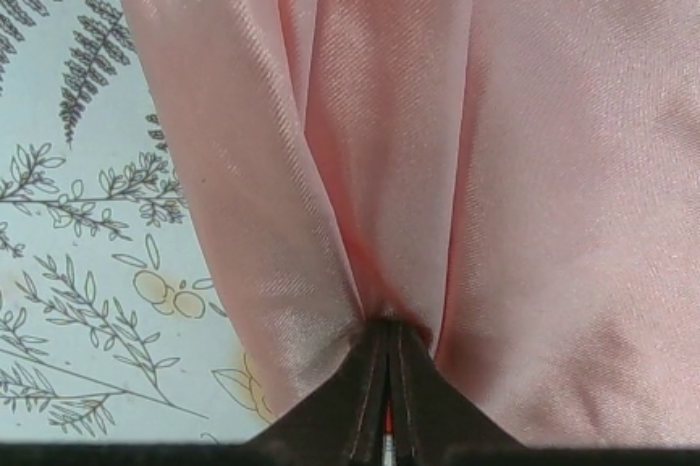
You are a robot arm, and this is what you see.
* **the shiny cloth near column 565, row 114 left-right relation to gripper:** right
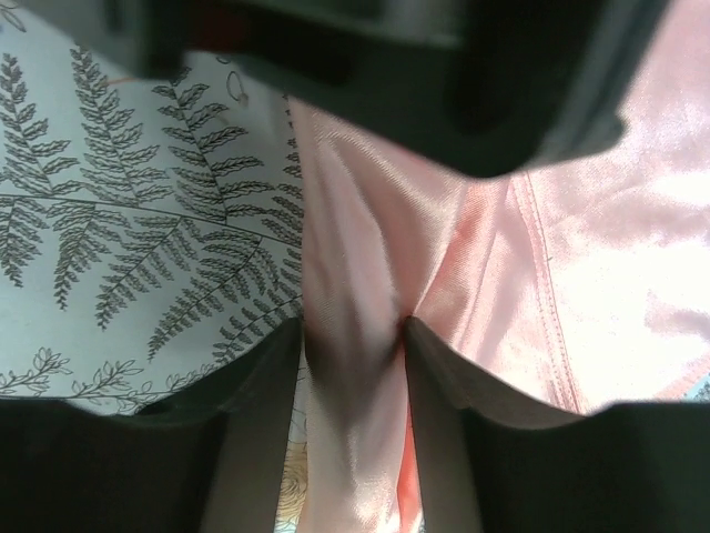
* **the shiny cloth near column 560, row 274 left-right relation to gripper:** right
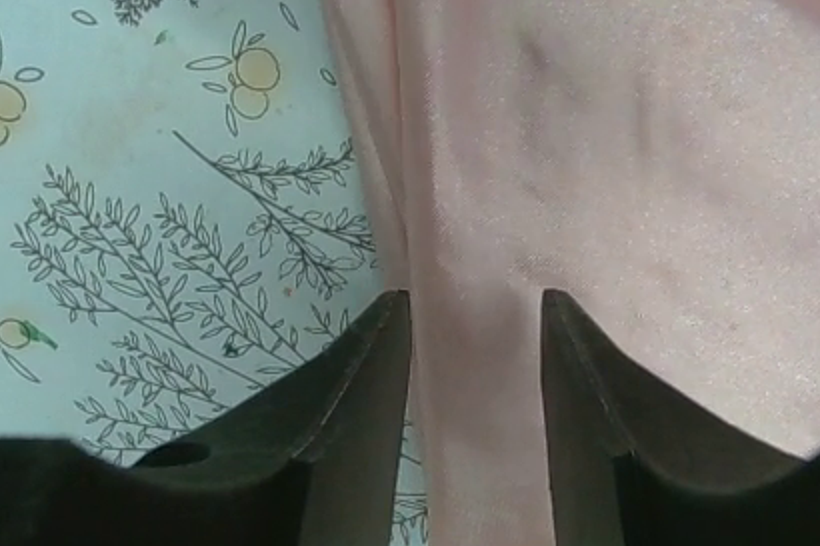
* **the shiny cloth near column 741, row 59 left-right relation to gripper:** right
